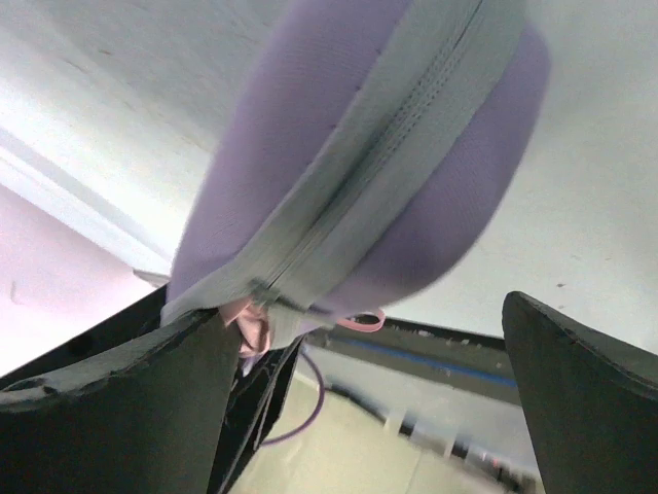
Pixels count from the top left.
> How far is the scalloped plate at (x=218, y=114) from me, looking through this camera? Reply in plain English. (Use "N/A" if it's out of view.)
N/A
> From the spot at pixel (x=572, y=216), how far is the spot at pixel (x=151, y=455)? Reply in plain English.
I'd say 5.5 inches.
> For this image, is the spot at pixel (x=299, y=186) less than 2 inches away from the camera? (yes/no)
no
> Can you tell how far the case at (x=275, y=175) is from the camera? Reply in plain English. (Use "N/A" if it's out of view.)
The depth is 4.3 inches.
